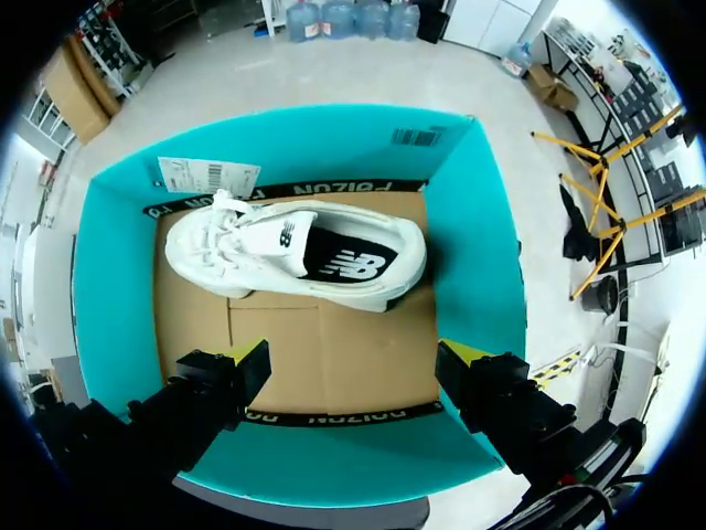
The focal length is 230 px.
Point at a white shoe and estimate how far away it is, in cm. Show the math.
Location: (296, 255)
Opposite edges: (291, 294), (301, 201)
Apparent span = √((301 − 291)² + (294 − 201)²) = 94 px
Physical span ≈ 7.0 cm
Distance = focal length × physical span / apparent span = 230 × 7.0 / 94 = 17.1 cm
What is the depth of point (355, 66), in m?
1.22
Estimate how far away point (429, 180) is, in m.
0.25
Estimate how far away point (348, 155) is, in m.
0.20
